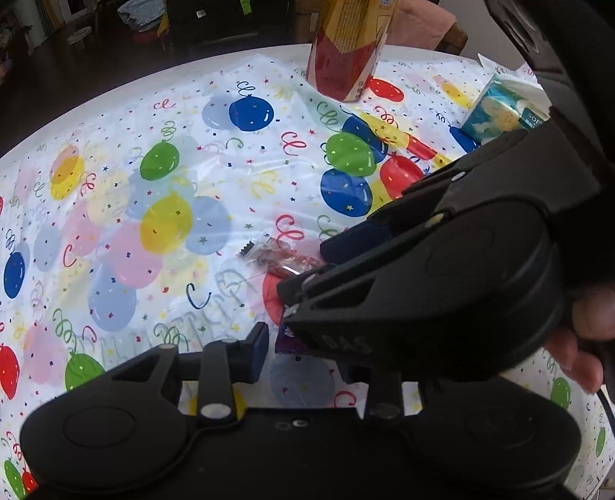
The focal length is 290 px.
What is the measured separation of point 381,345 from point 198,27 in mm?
1712

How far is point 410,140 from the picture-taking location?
0.240 meters

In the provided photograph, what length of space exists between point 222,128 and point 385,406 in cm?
24.8

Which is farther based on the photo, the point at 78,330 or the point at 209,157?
the point at 209,157

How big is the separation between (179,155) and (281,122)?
96 mm

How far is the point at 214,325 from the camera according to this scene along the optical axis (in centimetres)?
17.4

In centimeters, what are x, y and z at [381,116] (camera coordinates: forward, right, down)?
(26.3, 8.3, -15.1)

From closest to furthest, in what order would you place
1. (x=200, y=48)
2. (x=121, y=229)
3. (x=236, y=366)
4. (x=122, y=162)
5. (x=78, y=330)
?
(x=236, y=366) → (x=78, y=330) → (x=121, y=229) → (x=122, y=162) → (x=200, y=48)

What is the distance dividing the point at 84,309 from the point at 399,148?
0.292 metres

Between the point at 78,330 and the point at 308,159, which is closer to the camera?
the point at 78,330

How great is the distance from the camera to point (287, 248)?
0.197 metres

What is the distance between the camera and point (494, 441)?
40mm

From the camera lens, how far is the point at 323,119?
24.6cm

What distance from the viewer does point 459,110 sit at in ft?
0.962

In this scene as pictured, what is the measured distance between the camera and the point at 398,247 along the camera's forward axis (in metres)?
0.085

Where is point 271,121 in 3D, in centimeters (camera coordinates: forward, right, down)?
(24.0, -2.8, -12.9)

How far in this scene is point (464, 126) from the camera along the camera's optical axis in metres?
0.266
